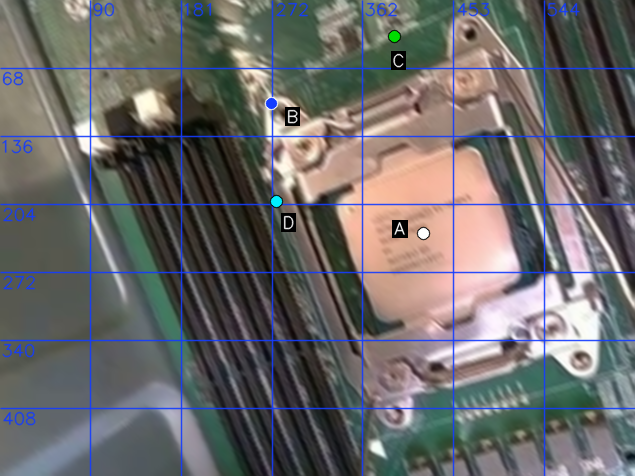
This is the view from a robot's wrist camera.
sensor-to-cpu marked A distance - 18.6 cm
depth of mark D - 20.4 cm
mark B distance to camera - 20.0 cm
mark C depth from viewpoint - 19.1 cm
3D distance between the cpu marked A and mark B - 5.8 cm
